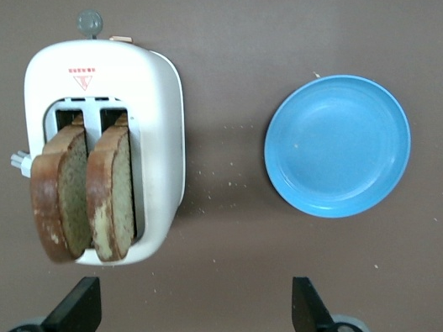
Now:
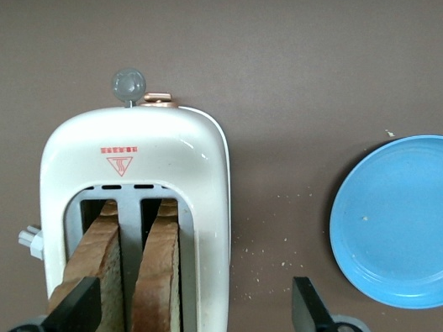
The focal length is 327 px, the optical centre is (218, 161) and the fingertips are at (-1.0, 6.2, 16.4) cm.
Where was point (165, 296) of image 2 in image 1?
[109, 160]
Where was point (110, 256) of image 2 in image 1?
[77, 147]
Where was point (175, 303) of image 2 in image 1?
[121, 172]
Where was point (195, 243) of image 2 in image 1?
[140, 140]
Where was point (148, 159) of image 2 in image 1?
[104, 77]
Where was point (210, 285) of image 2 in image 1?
[153, 167]
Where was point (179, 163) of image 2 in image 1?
[127, 80]
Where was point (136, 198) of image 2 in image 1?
[97, 108]
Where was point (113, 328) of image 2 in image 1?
[79, 195]
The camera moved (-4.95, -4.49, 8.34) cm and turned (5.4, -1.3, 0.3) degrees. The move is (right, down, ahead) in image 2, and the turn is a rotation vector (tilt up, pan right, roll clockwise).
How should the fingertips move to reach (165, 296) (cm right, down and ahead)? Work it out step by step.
In image 1: (109, 160)
Lens distortion: small
With the camera's turn undone = (109, 160) rotated by (-5.4, 1.3, -0.3) degrees = (117, 191)
Disparity in y = 191 - 296 = -105 px
Pixels from centre = 191 - 161 = 30 px
Depth = (focal length * move down - pixels from centre * move ahead) / disparity = (327 * (-4.49) - 30 * 8.34) / (-105) = (-1468.23 - 250.2) / (-105) = -1718.43 / (-105) = 16.4 cm
Right of the camera = (x - centre x) * depth / focal length = (165 - 218) * 16.4 / 327 = -2.7 cm
Down from the camera = (y - centre y) * depth / focal length = (296 - 161) * 16.4 / 327 = 6.8 cm
Offset = (right, down, depth) - fingertips = (-2.7, 6.8, 16.4) - (-1.0, 6.2, 16.4) = (-1.7, 0.6, 0.0) cm
Between the fingers? yes
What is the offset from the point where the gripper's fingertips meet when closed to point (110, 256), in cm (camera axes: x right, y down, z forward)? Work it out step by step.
In image 1: (77, 147)
Lens distortion: small
With the camera's turn undone = (77, 147) rotated by (-5.4, 1.3, -0.3) degrees = (86, 179)
Disparity in y = 179 - 256 = -77 px
Pixels from centre = 179 - 161 = 18 px
Depth = (focal length * move down - pixels from centre * move ahead) / disparity = (327 * (-4.49) - 18 * 8.34) / (-77) = (-1468.23 - 150.12) / (-77) = -1618.35 / (-77) = 21.0 cm
Right of the camera = (x - centre x) * depth / focal length = (110 - 218) * 21.0 / 327 = -6.9 cm
Down from the camera = (y - centre y) * depth / focal length = (256 - 161) * 21.0 / 327 = 6.1 cm
Offset = (right, down, depth) - fingertips = (-6.9, 6.1, 21.0) - (-1.0, 6.2, 16.4) = (-5.9, -0.1, 4.6) cm
Between the fingers? no
